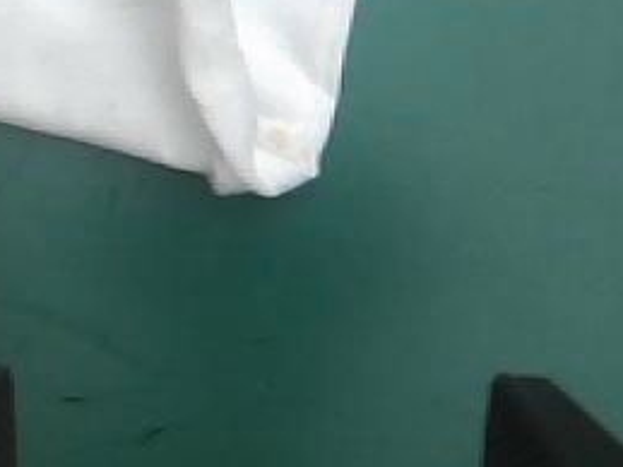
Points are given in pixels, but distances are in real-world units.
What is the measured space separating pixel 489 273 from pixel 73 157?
3.74 inches

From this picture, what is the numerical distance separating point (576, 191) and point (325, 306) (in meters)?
0.06

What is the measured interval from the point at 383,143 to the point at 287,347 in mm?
50

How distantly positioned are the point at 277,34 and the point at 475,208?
5.8 cm

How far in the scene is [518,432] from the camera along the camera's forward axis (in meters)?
0.11

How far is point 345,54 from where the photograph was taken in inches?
10.17

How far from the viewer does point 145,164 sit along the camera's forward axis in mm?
259

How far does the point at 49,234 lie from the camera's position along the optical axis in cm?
25.9

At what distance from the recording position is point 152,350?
264mm

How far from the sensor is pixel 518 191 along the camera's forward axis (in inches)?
10.41

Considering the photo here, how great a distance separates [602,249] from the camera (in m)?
0.27

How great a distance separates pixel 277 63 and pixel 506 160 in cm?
5.4

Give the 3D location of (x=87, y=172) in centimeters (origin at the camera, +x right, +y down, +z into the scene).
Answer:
(-4.9, -1.3, 25.8)

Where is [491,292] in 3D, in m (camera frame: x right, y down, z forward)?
(0.040, 0.013, 0.267)

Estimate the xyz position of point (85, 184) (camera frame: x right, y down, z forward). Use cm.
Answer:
(-5.0, -1.1, 25.9)

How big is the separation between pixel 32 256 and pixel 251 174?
53 mm

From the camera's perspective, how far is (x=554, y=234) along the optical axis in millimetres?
266

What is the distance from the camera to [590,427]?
0.359 feet
